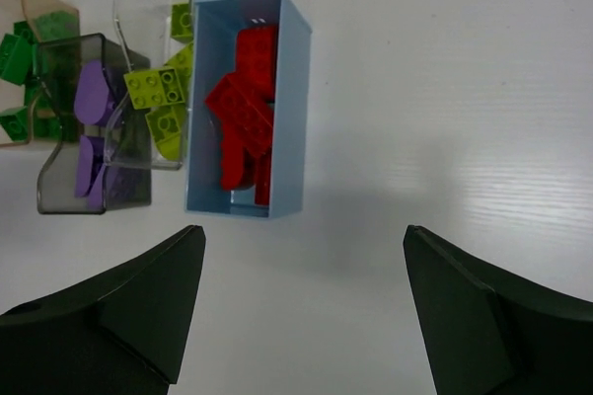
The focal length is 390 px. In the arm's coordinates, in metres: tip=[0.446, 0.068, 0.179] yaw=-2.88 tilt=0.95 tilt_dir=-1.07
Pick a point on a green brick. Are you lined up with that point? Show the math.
Green brick: pixel (153, 88)
Going straight down, the gripper lands at: (376, 214)
Offset right in the image ≈ -0.187 m
Offset up in the image ≈ 0.112 m
Image right, in the arm's axes = (cos(yaw), sin(yaw)) = (cos(-2.88), sin(-2.88)) = (-0.966, -0.259)
Image up, in the arm's axes = (-sin(yaw), cos(yaw)) = (0.259, -0.966)
Move = offset right · image right + offset up · image up = -0.187 · (-0.966, -0.259) + 0.112 · (0.259, -0.966) = (0.210, -0.060) m
Target = tip + move = (0.446, 0.068) + (0.210, -0.060) = (0.656, 0.008) m
Distance to move = √(0.210² + (-0.060)²) = 0.218 m
Lined up (within 0.02 m)? 0.218 ≥ 0.02, so no
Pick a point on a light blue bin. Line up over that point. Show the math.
Light blue bin: pixel (226, 14)
Going straight down, the gripper lands at: (376, 214)
Offset right in the image ≈ -0.111 m
Offset up in the image ≈ 0.163 m
Image right, in the arm's axes = (cos(yaw), sin(yaw)) = (cos(-2.88), sin(-2.88)) = (-0.966, -0.259)
Image up, in the arm's axes = (-sin(yaw), cos(yaw)) = (0.259, -0.966)
Move = offset right · image right + offset up · image up = -0.111 · (-0.966, -0.259) + 0.163 · (0.259, -0.966) = (0.149, -0.129) m
Target = tip + move = (0.446, 0.068) + (0.149, -0.129) = (0.595, -0.061) m
Distance to move = √(0.149² + (-0.129)²) = 0.197 m
Lined up before moving (within 0.02 m)? 0.197 ≥ 0.02, so no
